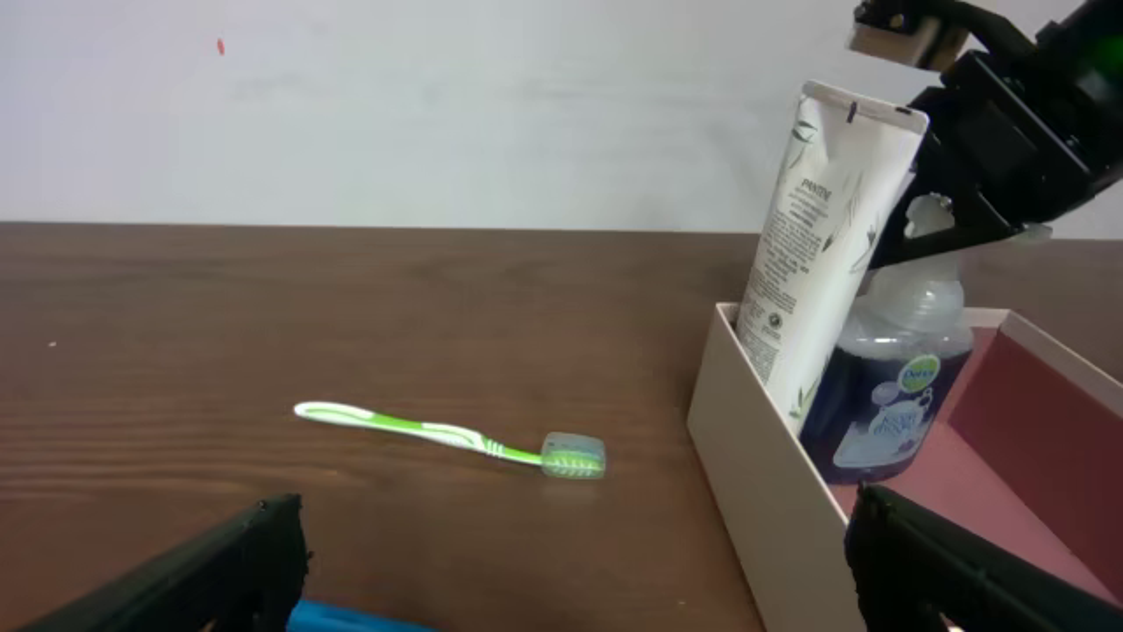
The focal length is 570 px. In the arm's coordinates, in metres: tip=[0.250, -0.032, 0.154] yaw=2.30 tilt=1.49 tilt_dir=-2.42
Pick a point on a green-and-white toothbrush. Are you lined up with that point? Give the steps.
Green-and-white toothbrush: at (571, 459)
Where the gripper would land if it went straight down: below the picture
Offset right in the picture ≈ 0.020 m
Offset up in the picture ≈ 0.168 m
Picture right, in the arm's axes = (cos(yaw), sin(yaw)) = (cos(2.30), sin(2.30)) = (-0.666, 0.746)
Picture up, in the arm's axes = (-sin(yaw), cos(yaw)) = (-0.746, -0.666)
Move = offset right * picture right + offset up * picture up = 0.020 * (-0.666, 0.746) + 0.168 * (-0.746, -0.666) = (-0.139, -0.097) m
New position = tip + move = (0.250, -0.032) + (-0.139, -0.097) = (0.111, -0.129) m
Length of the move = sqrt((-0.139)^2 + (-0.097)^2) = 0.169 m
Lined up (within 0.02 m)? 0.169 >= 0.02, so no
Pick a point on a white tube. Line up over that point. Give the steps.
White tube: at (855, 134)
Where the gripper would land if it went straight down: below the picture
Offset right in the picture ≈ 0.118 m
Offset up in the picture ≈ 0.177 m
Picture right, in the arm's axes = (cos(yaw), sin(yaw)) = (cos(2.30), sin(2.30)) = (-0.666, 0.746)
Picture up, in the arm's axes = (-sin(yaw), cos(yaw)) = (-0.746, -0.666)
Move = offset right * picture right + offset up * picture up = 0.118 * (-0.666, 0.746) + 0.177 * (-0.746, -0.666) = (-0.211, -0.030) m
New position = tip + move = (0.250, -0.032) + (-0.211, -0.030) = (0.039, -0.062) m
Length of the move = sqrt((-0.211)^2 + (-0.030)^2) = 0.213 m
Lined up to begin with (within 0.02 m)? 0.213 >= 0.02, so no
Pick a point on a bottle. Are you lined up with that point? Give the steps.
Bottle: at (902, 350)
Where the gripper would land if it went straight down: below the picture
Offset right in the picture ≈ 0.177 m
Offset up in the picture ≈ 0.171 m
Picture right, in the arm's axes = (cos(yaw), sin(yaw)) = (cos(2.30), sin(2.30)) = (-0.666, 0.746)
Picture up, in the arm's axes = (-sin(yaw), cos(yaw)) = (-0.746, -0.666)
Move = offset right * picture right + offset up * picture up = 0.177 * (-0.666, 0.746) + 0.171 * (-0.746, -0.666) = (-0.245, 0.018) m
New position = tip + move = (0.250, -0.032) + (-0.245, 0.018) = (0.005, -0.014) m
Length of the move = sqrt((-0.245)^2 + 0.018^2) = 0.246 m
Lined up (within 0.02 m)? 0.246 >= 0.02, so no
